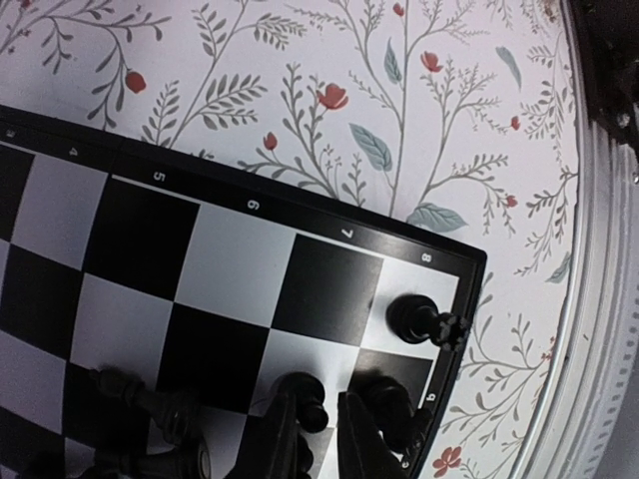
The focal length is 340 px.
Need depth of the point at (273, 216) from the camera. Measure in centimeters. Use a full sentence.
The z-distance from the camera to the point at (273, 216) is 10.6 centimeters.
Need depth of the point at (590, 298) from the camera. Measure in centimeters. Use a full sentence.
The z-distance from the camera to the point at (590, 298) is 16.5 centimeters.
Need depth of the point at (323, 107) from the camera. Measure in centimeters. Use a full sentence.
The z-distance from the camera to the point at (323, 107) is 12.9 centimeters.
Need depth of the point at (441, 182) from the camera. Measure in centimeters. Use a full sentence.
The z-distance from the camera to the point at (441, 182) is 14.0 centimeters.
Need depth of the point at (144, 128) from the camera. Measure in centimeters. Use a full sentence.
The z-distance from the camera to the point at (144, 128) is 11.2 centimeters.
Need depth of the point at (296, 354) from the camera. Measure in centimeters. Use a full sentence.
The z-distance from the camera to the point at (296, 354) is 10.6 centimeters.
